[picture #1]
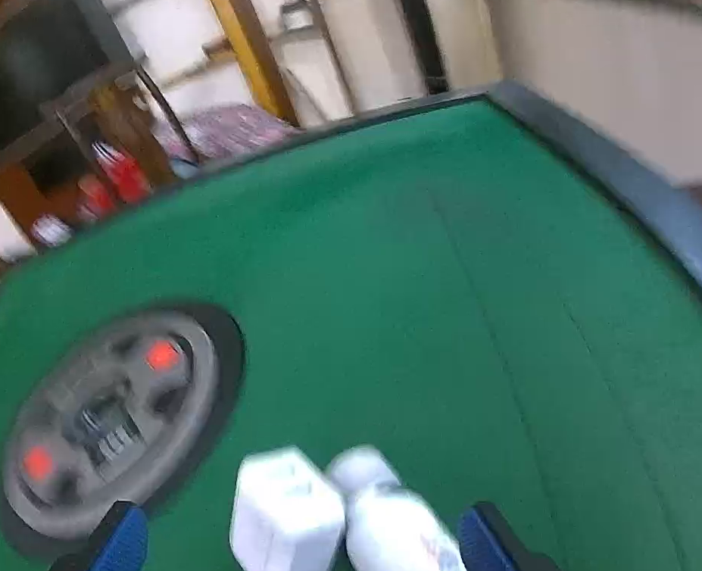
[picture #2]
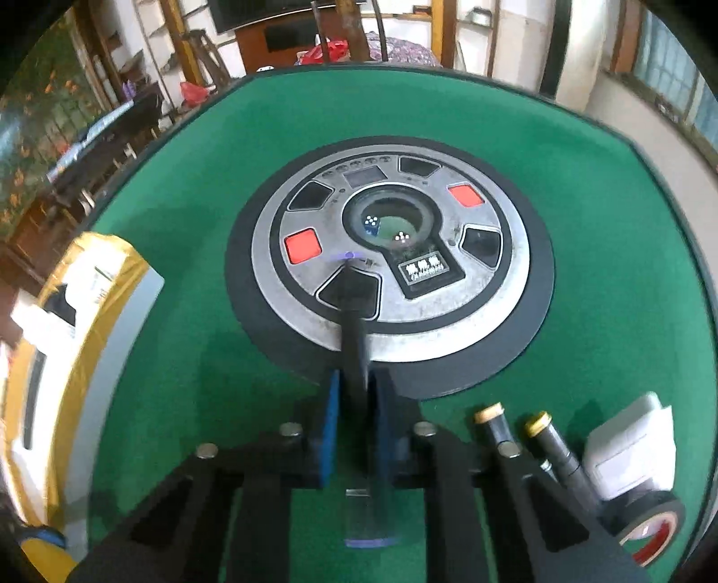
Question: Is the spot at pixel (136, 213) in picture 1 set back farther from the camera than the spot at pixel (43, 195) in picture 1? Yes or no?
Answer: No

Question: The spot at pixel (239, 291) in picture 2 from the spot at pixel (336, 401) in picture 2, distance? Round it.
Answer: About 0.1 meters

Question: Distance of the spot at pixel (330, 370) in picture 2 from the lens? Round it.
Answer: About 0.1 meters

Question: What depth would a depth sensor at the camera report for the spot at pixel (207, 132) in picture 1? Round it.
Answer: About 1.9 meters

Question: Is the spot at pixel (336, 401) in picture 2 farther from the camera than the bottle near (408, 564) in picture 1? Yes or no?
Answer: No

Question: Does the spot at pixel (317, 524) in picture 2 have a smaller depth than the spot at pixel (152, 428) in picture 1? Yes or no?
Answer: Yes

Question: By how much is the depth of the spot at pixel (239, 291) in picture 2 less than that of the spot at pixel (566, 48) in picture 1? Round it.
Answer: 1.2 meters

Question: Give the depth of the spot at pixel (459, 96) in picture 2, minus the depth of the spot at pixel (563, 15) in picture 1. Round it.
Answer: -1.0 meters

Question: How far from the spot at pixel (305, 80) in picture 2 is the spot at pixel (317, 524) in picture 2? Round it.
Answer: About 0.6 meters

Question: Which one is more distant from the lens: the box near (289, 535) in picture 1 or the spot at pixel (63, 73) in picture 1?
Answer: The spot at pixel (63, 73) in picture 1

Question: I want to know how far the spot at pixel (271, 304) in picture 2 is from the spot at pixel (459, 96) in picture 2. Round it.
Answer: About 0.4 meters

